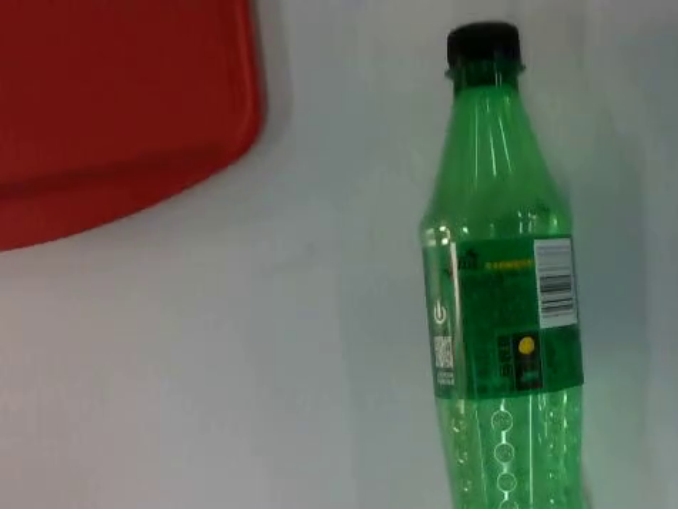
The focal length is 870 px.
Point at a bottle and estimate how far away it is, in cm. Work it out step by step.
Pixel: (494, 227)
Edges: (430, 336), (577, 324)
Size in pixels = sqrt((577 - 430)^2 + (336 - 324)^2) = 147 px
Physical size: about 5.7 cm
Distance = focal length * physical size / size in pixels = 870 * 5.7 / 147 = 33.7 cm
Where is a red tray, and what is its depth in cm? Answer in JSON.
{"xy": [131, 96], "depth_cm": 40.5}
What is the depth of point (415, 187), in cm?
38.5
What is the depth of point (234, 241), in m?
0.405
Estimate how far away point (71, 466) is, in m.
0.435
